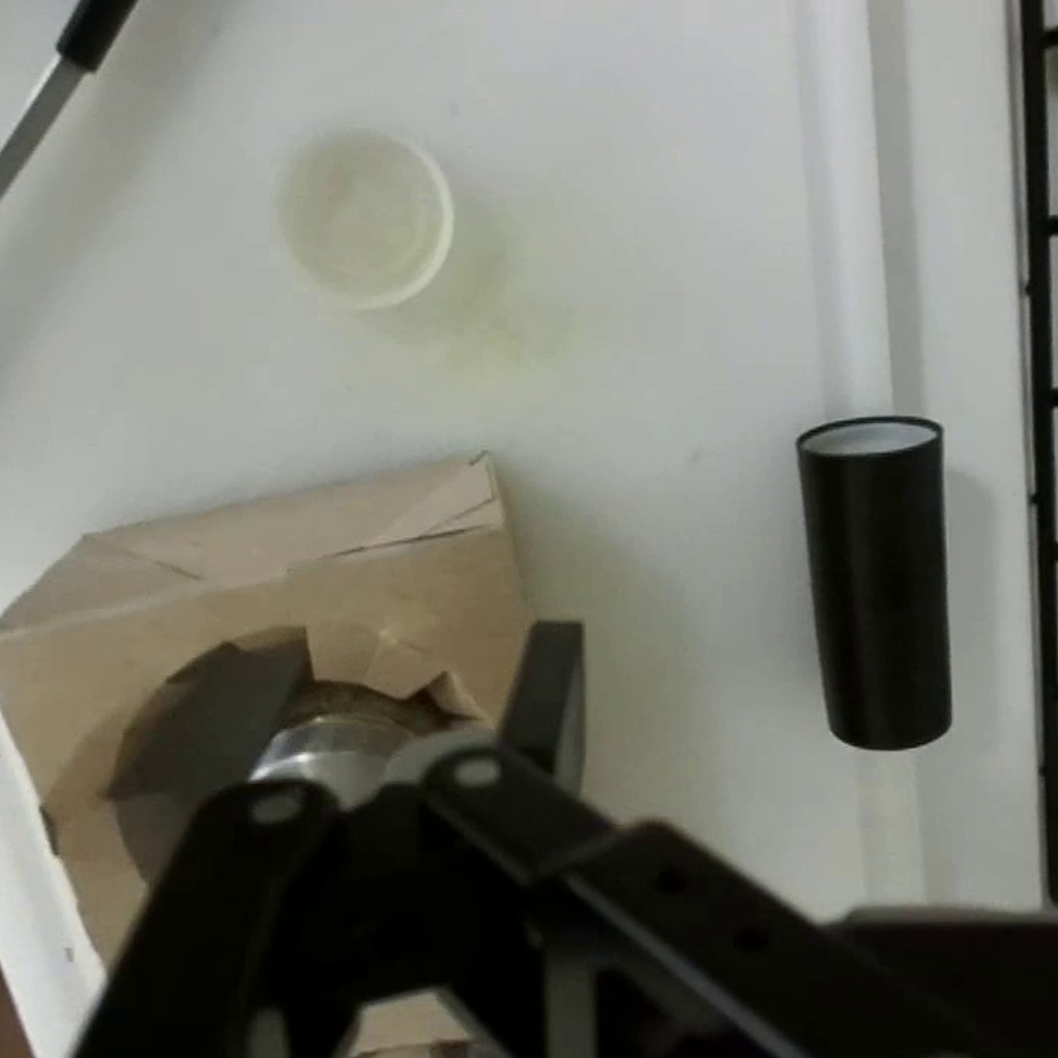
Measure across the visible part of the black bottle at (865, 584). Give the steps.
Physical span: about 3.8 cm
Edges: (812, 586), (946, 581)
Span in the image = sqrt((946 - 812)^2 + (586 - 581)^2) = 134 px
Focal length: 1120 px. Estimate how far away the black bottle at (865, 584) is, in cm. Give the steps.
Depth = focal length * physical span / span in the image = 1120 * 3.8 / 134 = 31.8 cm
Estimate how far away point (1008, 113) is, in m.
0.360
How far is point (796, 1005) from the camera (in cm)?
7.6
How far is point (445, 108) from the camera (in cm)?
28.5
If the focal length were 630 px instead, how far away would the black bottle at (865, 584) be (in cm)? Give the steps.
Depth = focal length * physical span / span in the image = 630 * 3.8 / 134 = 17.9 cm
